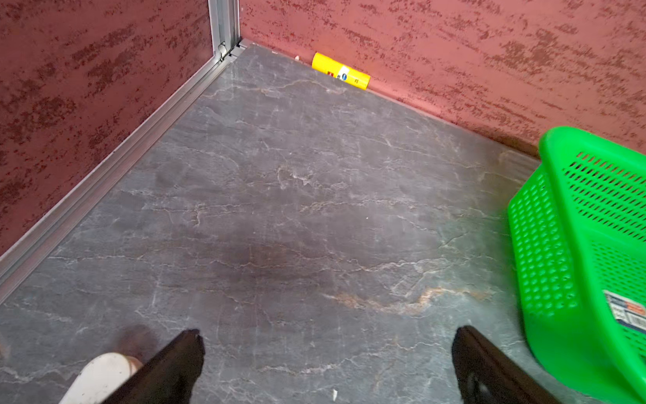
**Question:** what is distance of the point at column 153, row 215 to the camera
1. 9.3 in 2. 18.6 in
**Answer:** 1

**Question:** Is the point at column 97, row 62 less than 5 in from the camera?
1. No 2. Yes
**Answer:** 1

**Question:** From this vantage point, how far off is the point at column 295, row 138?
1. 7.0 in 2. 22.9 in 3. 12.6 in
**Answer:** 3

